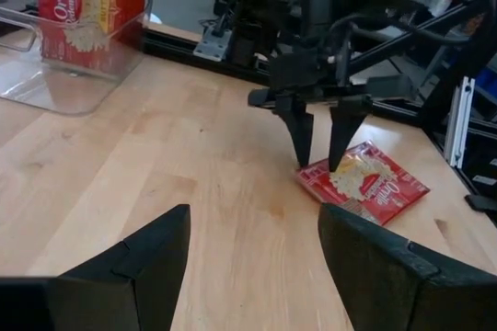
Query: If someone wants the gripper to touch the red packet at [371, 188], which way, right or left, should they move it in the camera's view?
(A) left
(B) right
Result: B
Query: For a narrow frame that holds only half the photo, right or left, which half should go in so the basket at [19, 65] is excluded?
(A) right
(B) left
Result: A
